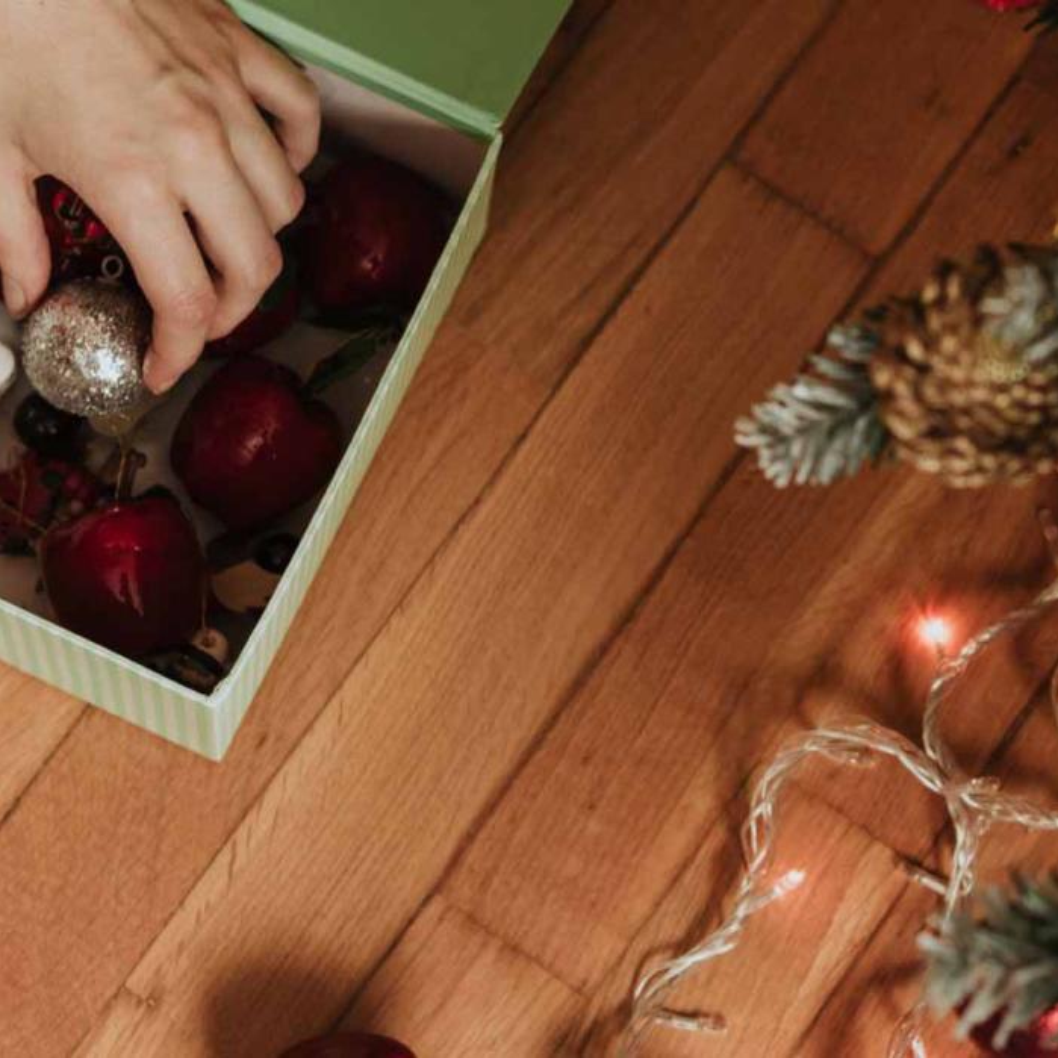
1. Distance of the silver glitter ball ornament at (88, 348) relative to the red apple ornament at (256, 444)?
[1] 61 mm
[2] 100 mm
[1] 61 mm
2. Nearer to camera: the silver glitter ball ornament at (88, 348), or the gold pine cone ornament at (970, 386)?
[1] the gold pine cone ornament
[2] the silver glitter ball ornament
[1] the gold pine cone ornament
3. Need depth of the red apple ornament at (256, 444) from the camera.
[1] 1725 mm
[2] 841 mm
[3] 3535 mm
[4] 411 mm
[2] 841 mm
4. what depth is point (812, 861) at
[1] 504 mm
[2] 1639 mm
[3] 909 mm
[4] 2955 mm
[3] 909 mm
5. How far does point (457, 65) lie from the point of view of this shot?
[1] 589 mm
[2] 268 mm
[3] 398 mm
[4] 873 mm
[4] 873 mm
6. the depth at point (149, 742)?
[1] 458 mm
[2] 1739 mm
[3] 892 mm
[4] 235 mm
[3] 892 mm
